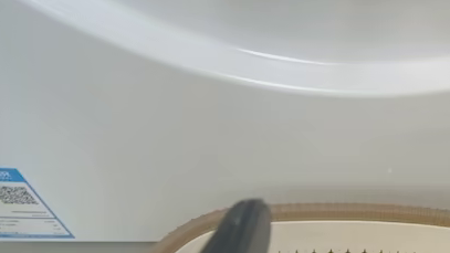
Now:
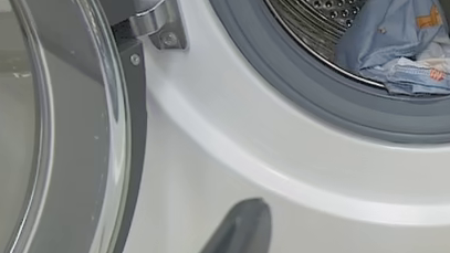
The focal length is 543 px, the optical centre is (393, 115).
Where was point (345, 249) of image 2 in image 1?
[227, 126]
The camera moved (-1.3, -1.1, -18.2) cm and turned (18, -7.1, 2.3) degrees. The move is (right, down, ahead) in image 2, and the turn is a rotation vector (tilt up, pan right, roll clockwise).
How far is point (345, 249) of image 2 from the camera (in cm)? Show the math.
Same point in image 1: (227, 126)
Lens distortion: small
Without the rotation = (227, 126) rotated by (-18, 7.1, -2.3) degrees = (295, 306)
Shift in y = 306 - 249 = 57 px
Pixels from centre = 306 - 115 = 191 px
Depth = (focal length * move down - pixels from centre * move ahead) / shift = (543 * (-1.1) - 191 * (-18.2)) / 57 = (-597.3 - (-3476.2)) / 57 = 2878.9 / 57 = 50.5 cm
